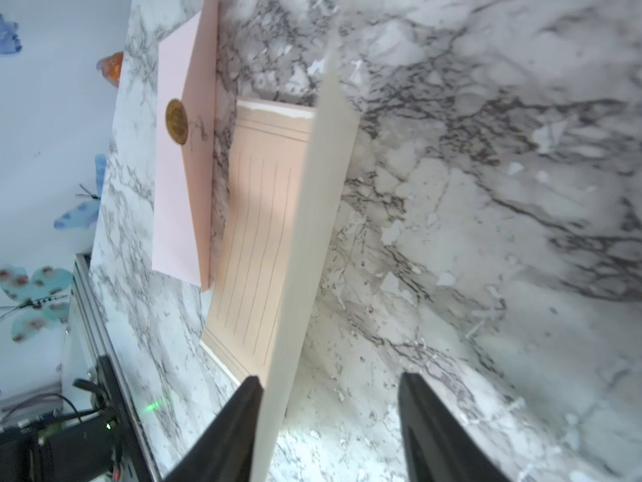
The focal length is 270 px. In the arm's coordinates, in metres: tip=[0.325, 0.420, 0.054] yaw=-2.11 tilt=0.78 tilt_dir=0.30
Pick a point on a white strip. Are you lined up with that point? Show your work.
White strip: pixel (287, 111)
Where the gripper would land if it went straight down: (382, 352)
Offset right in the image: about -0.062 m
Offset up in the image: about 0.126 m
Image right, in the arm's axes = (cos(yaw), sin(yaw)) = (cos(-2.11), sin(-2.11)) = (-0.513, -0.858)
Image up, in the arm's axes = (-sin(yaw), cos(yaw)) = (0.858, -0.513)
Move = offset right * image right + offset up * image up = -0.062 * (-0.513, -0.858) + 0.126 * (0.858, -0.513) = (0.140, -0.011) m
Target = tip + move = (0.325, 0.420) + (0.140, -0.011) = (0.465, 0.409) m
Length of the move = sqrt(0.140^2 + (-0.011)^2) = 0.140 m
Lined up (within 0.02 m)? 0.140 >= 0.02, so no
